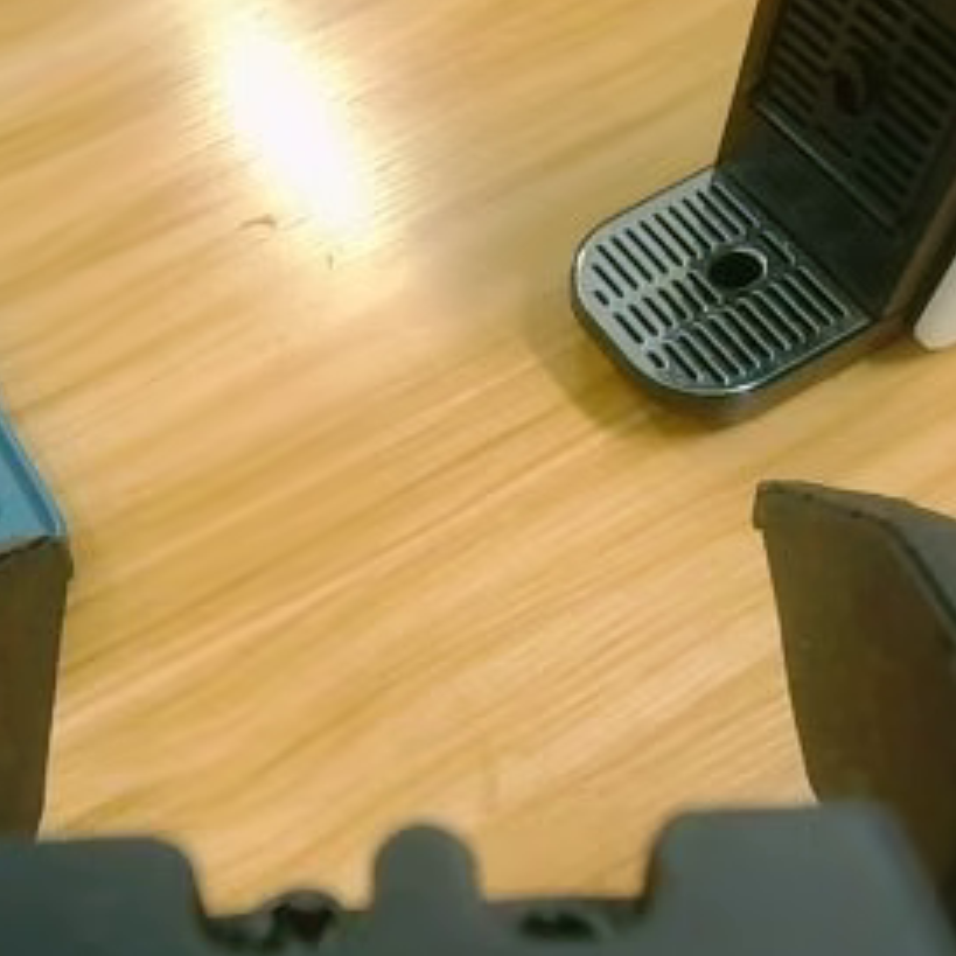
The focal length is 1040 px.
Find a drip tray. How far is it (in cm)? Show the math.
Position in the image: (691, 285)
Opposite edges: (620, 215), (791, 386)
Apparent size = √((791 − 620)² + (386 − 215)²) = 242 px
True size ≈ 8.4 cm
Distance = focal length × true size / apparent size = 1040 × 8.4 / 242 = 36.1 cm
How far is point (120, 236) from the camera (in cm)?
39.9
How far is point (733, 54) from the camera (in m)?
0.423
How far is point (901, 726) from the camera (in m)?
0.094
